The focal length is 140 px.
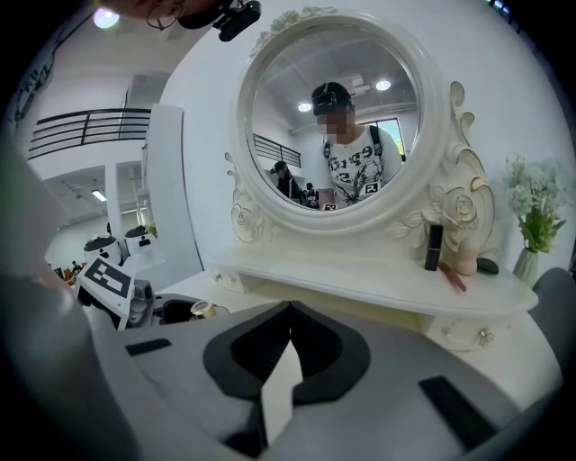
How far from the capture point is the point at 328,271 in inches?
9.08

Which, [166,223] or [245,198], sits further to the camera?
[166,223]

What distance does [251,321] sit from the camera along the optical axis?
0.226 feet

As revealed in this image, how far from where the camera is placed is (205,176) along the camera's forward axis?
0.58 metres

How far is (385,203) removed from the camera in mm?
198

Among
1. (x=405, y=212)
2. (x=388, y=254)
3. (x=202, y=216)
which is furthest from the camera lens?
(x=202, y=216)

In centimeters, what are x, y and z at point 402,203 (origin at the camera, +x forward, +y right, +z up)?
(18.4, 18.5, 4.6)

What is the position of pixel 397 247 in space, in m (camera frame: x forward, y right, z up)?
(0.214, 0.199, -0.028)

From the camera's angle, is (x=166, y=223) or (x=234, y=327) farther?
(x=166, y=223)

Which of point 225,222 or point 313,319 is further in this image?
point 225,222

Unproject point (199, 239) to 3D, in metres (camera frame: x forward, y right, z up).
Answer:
(0.845, -0.630, -0.050)

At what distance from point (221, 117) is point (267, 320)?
2.165ft

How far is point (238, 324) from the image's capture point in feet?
0.21

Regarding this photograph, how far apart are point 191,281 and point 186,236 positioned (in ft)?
2.00

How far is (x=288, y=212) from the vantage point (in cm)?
30.8

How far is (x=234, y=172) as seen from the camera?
1.302 ft

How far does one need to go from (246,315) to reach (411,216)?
27.3 cm

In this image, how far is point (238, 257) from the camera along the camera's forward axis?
347mm

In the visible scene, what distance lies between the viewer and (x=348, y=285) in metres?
0.18

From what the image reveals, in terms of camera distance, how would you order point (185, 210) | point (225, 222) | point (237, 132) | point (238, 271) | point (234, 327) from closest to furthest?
point (234, 327) → point (238, 271) → point (237, 132) → point (225, 222) → point (185, 210)

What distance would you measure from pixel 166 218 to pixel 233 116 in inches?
31.66

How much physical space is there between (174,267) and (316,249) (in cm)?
100.9

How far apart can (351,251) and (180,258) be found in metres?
1.07
